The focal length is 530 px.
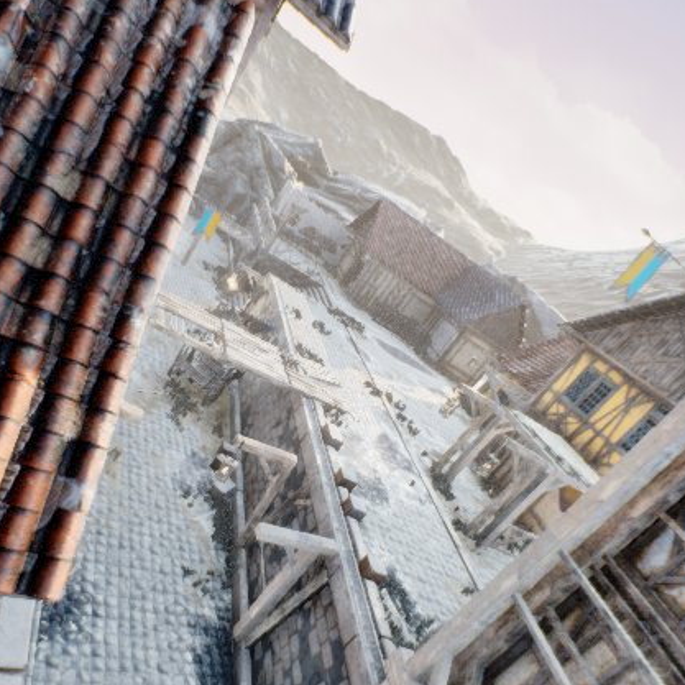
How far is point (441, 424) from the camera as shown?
2215 cm

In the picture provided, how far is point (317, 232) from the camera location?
37.4 metres

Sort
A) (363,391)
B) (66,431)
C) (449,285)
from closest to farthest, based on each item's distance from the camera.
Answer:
1. (66,431)
2. (363,391)
3. (449,285)

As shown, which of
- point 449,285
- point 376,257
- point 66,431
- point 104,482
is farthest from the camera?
point 449,285

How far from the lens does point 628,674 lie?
5.76m

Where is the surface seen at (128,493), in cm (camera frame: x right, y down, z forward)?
(-535, 380, 1254)

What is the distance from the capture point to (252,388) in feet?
63.0

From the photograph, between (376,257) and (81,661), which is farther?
(376,257)

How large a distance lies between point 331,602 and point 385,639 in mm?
1475

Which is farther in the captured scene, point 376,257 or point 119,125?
point 376,257

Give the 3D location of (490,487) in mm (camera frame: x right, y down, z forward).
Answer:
(5239, 5257, 18807)

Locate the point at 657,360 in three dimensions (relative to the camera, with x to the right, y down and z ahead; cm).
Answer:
(938, 63, 1635)

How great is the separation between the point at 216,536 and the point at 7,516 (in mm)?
11452

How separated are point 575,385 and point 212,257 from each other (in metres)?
24.4

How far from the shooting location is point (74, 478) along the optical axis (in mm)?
2566

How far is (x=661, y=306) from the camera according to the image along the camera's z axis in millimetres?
16807

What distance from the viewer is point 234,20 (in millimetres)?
3569

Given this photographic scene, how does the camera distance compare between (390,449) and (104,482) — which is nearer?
(104,482)

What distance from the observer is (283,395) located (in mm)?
16916

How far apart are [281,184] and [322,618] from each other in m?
37.0

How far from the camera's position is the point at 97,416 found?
269cm

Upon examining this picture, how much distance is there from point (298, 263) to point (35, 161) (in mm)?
28236

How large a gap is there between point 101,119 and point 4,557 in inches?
92.5
